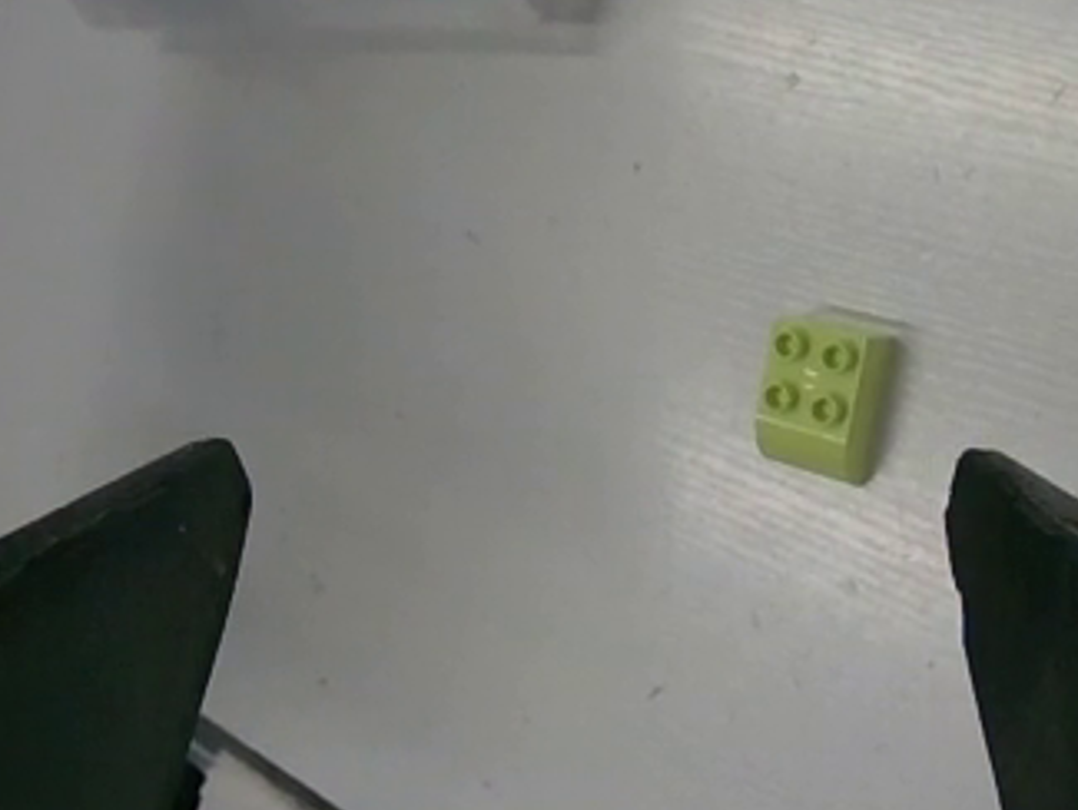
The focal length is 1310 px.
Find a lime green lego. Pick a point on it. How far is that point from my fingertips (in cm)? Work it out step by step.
Where the fingertips would meet: at (588, 477), depth ≈ 14.9 cm
Lime green lego: at (827, 363), depth ≈ 38.6 cm
Ahead = object depth - fingertip depth = 38.6 - 14.9 = 23.7 cm
Right of the fingertips ≈ 6.2 cm
Down from the fingertips ≈ -0.4 cm
Straight-line distance = sqrt(ahead^2 + right^2 + down^2) = sqrt(23.7^2 + 6.2^2 + (-0.4)^2) = 24.5 cm
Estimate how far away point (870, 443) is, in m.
0.399
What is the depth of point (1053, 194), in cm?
37.0
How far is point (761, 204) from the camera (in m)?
0.420
